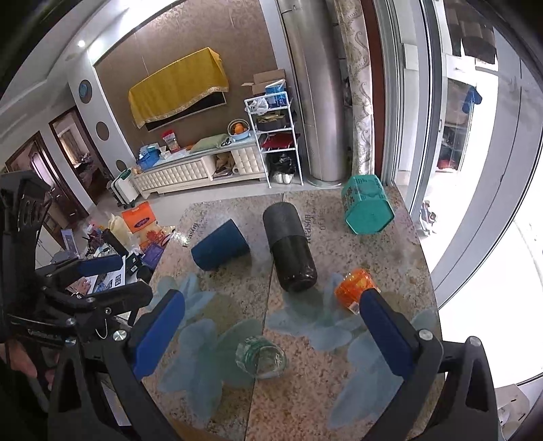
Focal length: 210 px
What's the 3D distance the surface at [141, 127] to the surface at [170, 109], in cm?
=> roughly 48.3cm
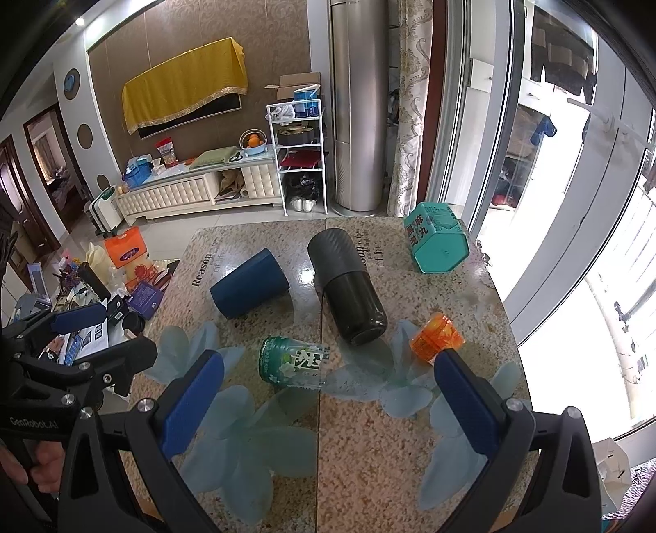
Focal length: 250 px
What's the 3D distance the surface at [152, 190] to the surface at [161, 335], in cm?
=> roughly 201.8cm
